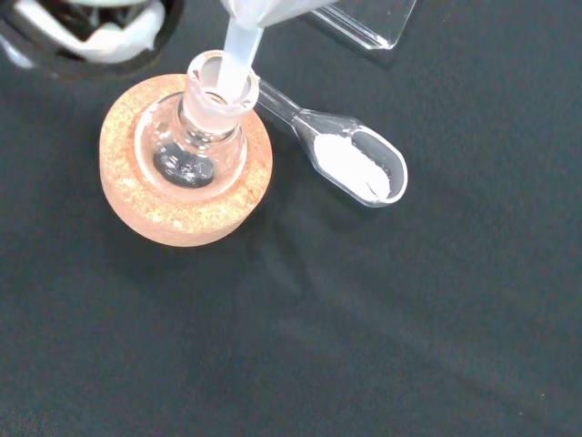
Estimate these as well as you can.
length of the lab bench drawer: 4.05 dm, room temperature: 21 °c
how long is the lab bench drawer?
the lab bench drawer is 4.05 dm long.

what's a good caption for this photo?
a small glass flask sits in a cork ring with a funnel in its neck, next to a clear scoop of white powder.

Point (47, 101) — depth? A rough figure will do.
27 cm or so.

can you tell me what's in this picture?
it's a clear glass flask on a round cork stand with a funnel stem going into it, plus a clear scoop holding white powder on a dark surface.

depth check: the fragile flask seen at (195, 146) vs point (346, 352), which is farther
Point (346, 352) is farther.

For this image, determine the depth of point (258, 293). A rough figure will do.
About 28 cm.

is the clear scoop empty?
no, there's white powder in it

